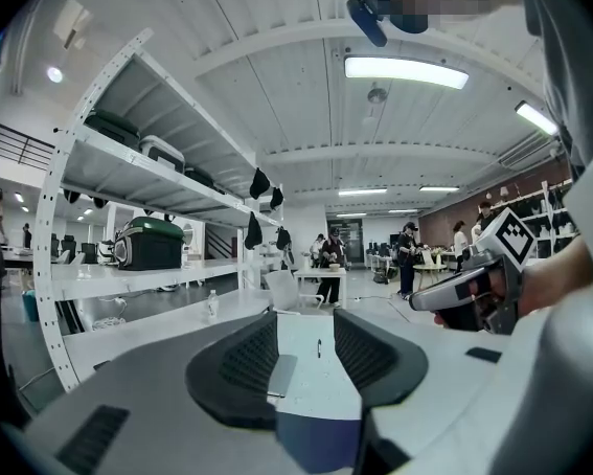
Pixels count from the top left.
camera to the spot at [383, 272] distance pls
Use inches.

170.6 in.

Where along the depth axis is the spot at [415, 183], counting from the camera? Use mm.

3739 mm.

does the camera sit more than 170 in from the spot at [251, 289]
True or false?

False.

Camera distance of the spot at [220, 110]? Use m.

1.457 m.

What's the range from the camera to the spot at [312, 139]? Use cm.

236.2 cm.

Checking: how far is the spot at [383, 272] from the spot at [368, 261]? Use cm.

73.3 cm.

